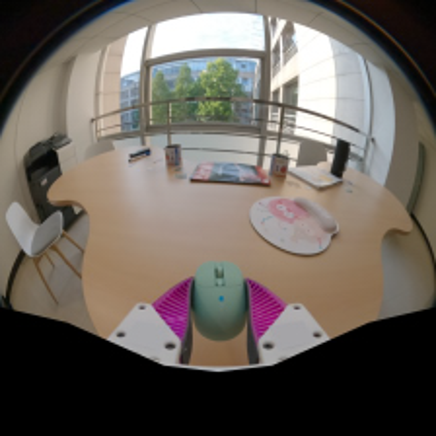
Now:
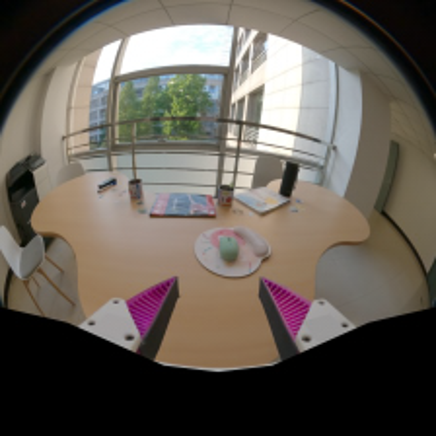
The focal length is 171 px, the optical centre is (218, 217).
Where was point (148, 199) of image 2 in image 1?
[188, 167]
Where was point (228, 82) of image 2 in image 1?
[266, 66]
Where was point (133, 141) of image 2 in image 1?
[168, 121]
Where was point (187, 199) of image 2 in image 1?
[235, 168]
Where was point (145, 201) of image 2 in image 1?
[183, 168]
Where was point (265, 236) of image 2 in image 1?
[328, 211]
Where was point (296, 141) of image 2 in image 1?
[336, 128]
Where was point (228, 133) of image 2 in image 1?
[269, 115]
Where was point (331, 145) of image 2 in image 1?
[370, 136]
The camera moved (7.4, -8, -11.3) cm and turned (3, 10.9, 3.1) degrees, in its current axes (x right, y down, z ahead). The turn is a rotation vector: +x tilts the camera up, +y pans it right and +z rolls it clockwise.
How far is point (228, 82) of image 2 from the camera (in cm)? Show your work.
Match in image 1: (266, 66)
Lens distortion: too large to triangulate
Depth ≈ 149.4 cm
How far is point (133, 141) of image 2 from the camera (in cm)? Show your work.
Match in image 1: (168, 121)
Lens distortion: too large to triangulate
Depth ≈ 178.0 cm
